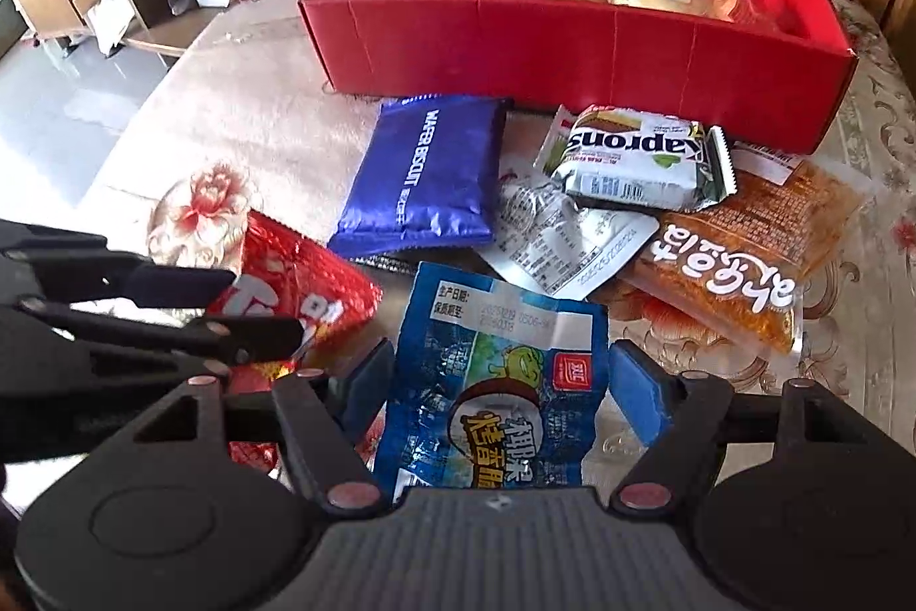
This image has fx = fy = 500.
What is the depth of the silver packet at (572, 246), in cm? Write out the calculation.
Actual size: about 5.7 cm
Edge pixels: (496, 214), (622, 267)
Size in pixels = sqrt((622 - 496)^2 + (267 - 214)^2) = 137 px
Depth = focal length * actual size / size in pixels = 500 * 5.7 / 137 = 20.8 cm
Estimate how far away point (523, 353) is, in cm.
13.0
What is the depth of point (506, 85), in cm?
24.9
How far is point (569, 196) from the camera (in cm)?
21.7
